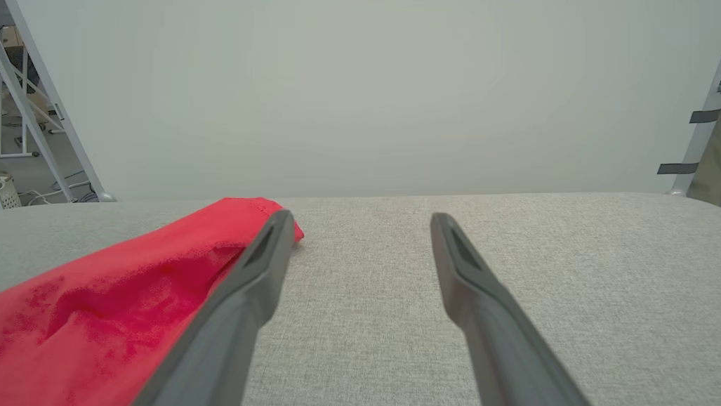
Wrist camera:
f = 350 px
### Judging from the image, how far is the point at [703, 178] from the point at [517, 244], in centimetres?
roughly 64.3 cm

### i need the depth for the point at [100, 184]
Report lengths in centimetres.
roughly 77.9 cm

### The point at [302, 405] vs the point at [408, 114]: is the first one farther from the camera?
nope

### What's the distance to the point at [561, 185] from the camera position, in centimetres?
roughly 64.5 cm

